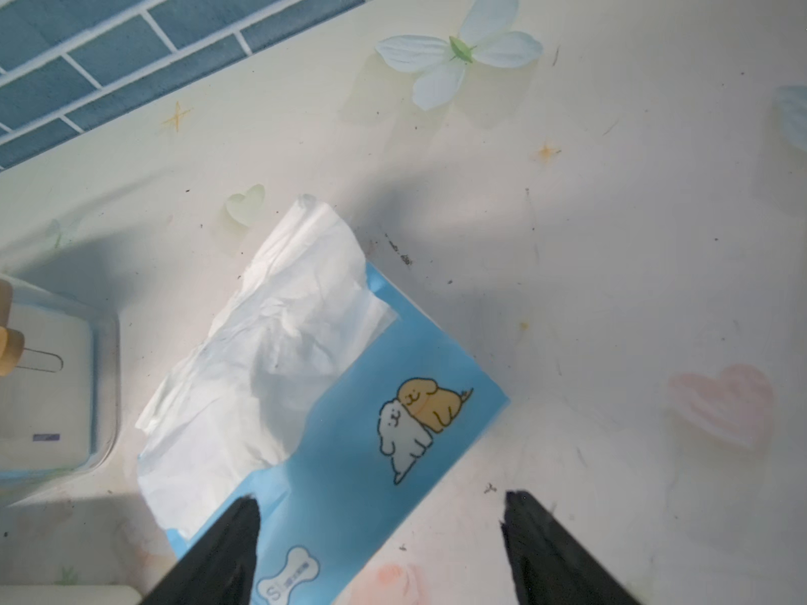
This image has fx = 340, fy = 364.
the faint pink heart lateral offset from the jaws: right: 151 mm
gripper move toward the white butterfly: right: 61 mm, up: 139 mm and forward: 247 mm
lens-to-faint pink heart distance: 149 mm
